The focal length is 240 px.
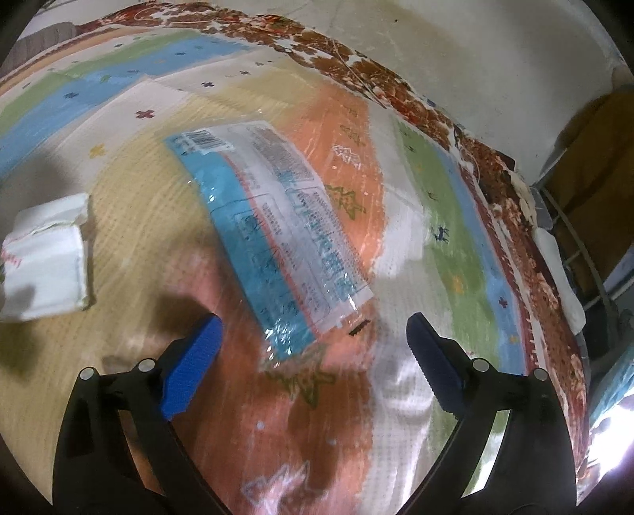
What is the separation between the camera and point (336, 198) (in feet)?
0.62

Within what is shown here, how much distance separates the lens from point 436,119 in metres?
0.64

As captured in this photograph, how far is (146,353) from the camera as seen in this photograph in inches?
3.18

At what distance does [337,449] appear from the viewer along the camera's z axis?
3.59 inches

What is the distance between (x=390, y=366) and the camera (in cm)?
13.5

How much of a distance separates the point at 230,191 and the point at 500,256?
1.515 ft

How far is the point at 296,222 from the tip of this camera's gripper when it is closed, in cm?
5.6

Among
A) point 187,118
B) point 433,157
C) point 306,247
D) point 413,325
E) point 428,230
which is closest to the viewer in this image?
point 413,325

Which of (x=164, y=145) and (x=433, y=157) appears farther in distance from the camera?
(x=433, y=157)

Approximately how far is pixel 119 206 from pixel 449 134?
848mm

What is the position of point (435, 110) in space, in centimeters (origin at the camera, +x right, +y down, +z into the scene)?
(42.3, -48.8, 67.2)

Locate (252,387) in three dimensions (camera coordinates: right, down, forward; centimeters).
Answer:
(-2.9, 6.3, 9.7)

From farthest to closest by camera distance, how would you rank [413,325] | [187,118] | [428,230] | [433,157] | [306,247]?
[433,157] → [428,230] → [187,118] → [306,247] → [413,325]

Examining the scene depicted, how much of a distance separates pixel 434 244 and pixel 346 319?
161 mm

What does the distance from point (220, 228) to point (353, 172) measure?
0.15 metres

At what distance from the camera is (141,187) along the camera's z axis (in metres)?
0.12

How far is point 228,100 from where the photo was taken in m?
0.21

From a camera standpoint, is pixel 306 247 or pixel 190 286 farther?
pixel 306 247

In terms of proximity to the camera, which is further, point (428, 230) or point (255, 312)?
point (428, 230)

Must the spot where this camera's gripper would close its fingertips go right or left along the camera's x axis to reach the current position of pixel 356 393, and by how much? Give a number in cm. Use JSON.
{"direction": "right", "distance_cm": 2.2}

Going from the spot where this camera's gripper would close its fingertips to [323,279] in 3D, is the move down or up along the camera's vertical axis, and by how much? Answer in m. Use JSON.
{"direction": "up", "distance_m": 0.020}

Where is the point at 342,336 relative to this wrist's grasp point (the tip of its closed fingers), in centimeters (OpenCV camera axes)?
(1.5, 1.3, 0.4)

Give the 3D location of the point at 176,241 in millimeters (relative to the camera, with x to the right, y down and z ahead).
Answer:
(-71, -5, 111)

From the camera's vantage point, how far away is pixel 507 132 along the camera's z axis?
27.02 inches

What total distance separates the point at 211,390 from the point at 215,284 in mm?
51

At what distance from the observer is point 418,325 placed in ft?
0.31

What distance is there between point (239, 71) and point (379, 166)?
0.26m
